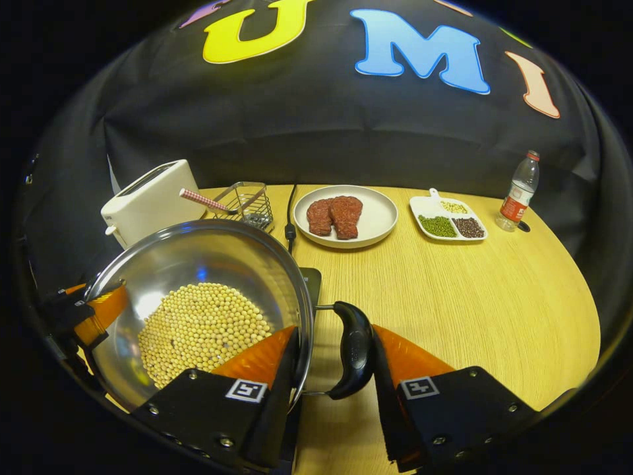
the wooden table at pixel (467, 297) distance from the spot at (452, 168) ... 386 millimeters.
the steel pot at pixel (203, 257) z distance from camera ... 248 millimeters.
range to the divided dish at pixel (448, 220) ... 378 millimeters.
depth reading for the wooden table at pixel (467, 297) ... 249 millimeters.
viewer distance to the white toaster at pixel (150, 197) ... 300 millimeters.
